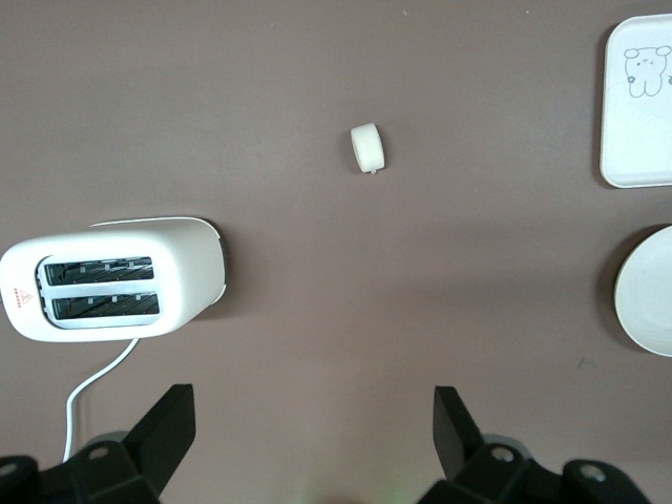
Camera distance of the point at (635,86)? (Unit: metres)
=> Looks like 0.550m.
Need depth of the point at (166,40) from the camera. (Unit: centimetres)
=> Its depth is about 56.7cm.
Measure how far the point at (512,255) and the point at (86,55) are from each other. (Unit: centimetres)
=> Around 68.0cm.
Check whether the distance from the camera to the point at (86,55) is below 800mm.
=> Yes.
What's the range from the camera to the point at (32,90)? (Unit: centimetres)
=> Roughly 58.6cm.
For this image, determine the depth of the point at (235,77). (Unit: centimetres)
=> I'd say 57.2cm.
